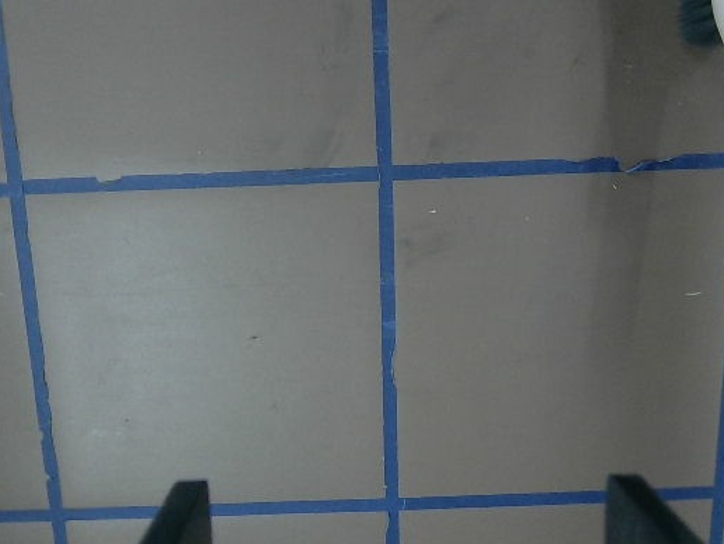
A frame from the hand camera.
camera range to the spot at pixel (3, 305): 44.7 centimetres
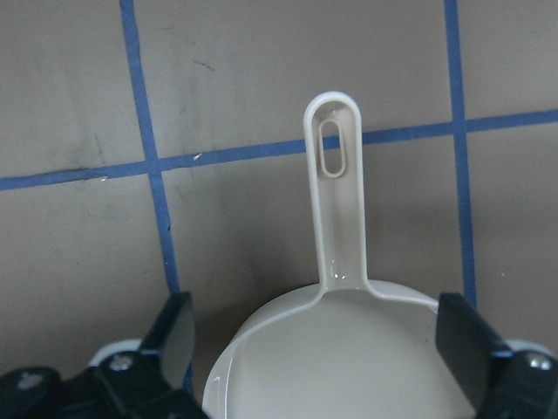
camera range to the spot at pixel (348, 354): 32.5 centimetres
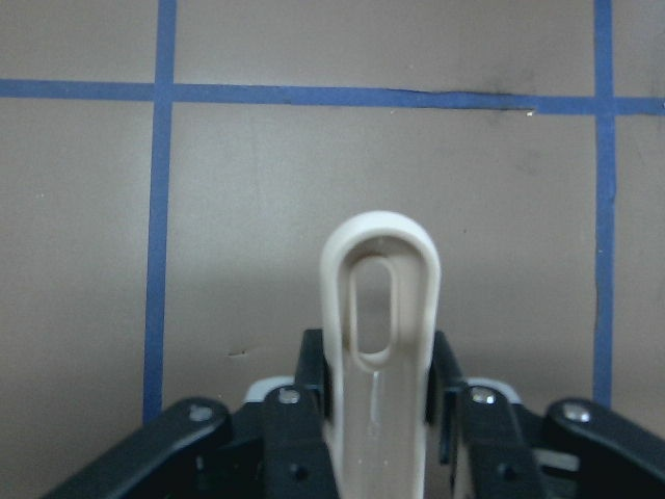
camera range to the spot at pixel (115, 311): 25.8 centimetres
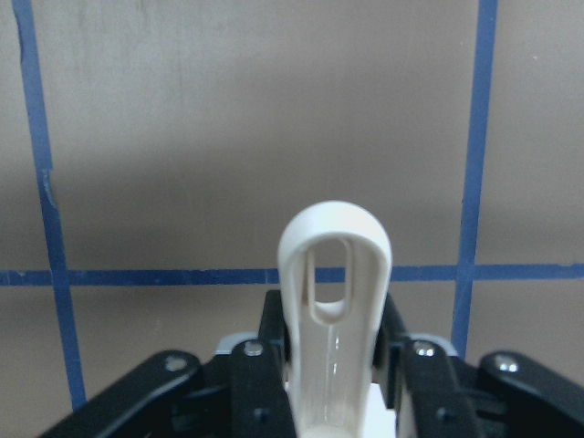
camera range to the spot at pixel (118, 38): 22.6 centimetres
